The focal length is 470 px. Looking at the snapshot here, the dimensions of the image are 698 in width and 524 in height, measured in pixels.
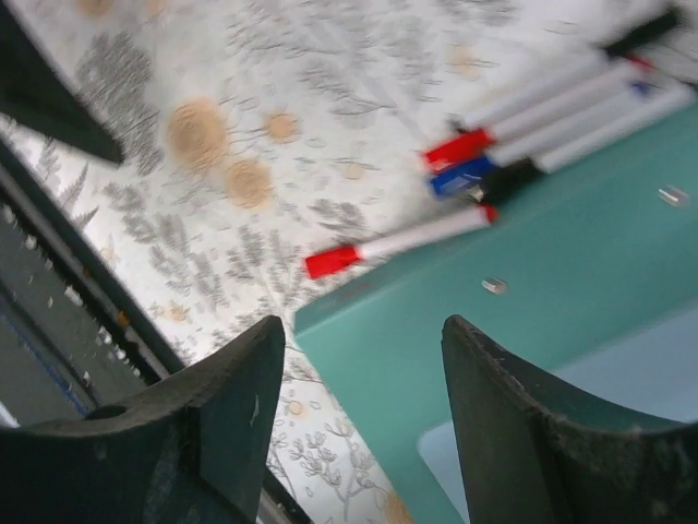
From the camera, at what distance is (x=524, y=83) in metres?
0.224

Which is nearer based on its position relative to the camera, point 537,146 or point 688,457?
point 688,457

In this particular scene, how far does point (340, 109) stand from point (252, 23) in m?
0.068

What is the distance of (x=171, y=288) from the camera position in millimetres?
304

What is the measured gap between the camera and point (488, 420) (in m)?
0.092

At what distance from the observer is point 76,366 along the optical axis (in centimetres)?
33.8

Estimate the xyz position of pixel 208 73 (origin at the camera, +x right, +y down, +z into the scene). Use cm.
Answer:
(-7.9, -10.7, 27.1)

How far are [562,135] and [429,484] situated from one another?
0.661ft

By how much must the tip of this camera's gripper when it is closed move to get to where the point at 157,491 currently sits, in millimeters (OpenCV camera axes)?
(-29, 10, -88)

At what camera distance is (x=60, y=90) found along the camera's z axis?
0.212 metres

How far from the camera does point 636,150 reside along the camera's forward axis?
20.3 centimetres

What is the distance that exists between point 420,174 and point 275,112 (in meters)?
0.088

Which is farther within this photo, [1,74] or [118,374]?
[118,374]

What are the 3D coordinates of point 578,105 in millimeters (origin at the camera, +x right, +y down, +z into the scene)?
(107, -73, 217)

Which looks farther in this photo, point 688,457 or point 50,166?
point 50,166

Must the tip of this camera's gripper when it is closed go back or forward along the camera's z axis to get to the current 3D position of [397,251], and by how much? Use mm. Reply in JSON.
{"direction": "forward", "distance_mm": 106}

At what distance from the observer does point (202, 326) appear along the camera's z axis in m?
0.303

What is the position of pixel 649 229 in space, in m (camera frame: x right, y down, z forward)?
(0.135, -0.015, 0.207)

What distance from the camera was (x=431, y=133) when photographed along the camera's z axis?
0.789 ft

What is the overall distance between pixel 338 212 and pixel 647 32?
16.5 centimetres

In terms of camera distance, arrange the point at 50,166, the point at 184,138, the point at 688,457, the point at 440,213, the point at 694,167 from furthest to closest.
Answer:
the point at 50,166
the point at 184,138
the point at 440,213
the point at 694,167
the point at 688,457

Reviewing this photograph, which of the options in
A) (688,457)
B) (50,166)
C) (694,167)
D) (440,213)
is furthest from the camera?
(50,166)

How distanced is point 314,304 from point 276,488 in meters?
0.138

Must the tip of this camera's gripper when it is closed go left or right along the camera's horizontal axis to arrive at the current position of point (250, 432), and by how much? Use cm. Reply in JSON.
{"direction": "left", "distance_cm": 2.7}

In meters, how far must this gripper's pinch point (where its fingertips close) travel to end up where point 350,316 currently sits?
0.103

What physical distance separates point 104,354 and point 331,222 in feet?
0.629

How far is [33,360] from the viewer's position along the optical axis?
1.134 ft
